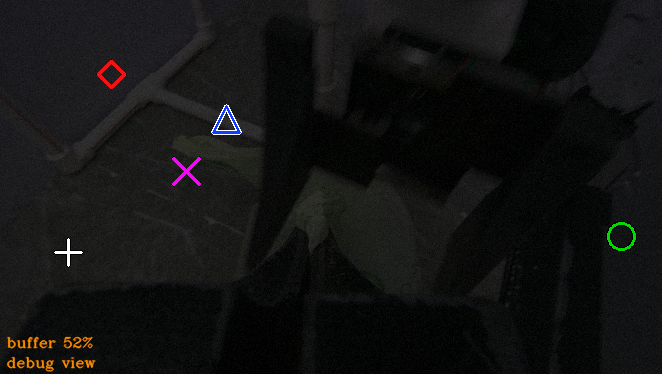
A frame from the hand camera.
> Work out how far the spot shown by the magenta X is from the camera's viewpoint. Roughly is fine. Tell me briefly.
It's 22 in away.
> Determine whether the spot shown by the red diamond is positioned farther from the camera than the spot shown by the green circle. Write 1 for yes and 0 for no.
1
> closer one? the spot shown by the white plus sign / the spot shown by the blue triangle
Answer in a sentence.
The spot shown by the white plus sign is closer to the camera.
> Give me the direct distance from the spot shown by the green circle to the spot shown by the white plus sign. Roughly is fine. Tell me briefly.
Around 32 in, point to point.
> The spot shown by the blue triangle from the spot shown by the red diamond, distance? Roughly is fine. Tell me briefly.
Roughly 8 in.
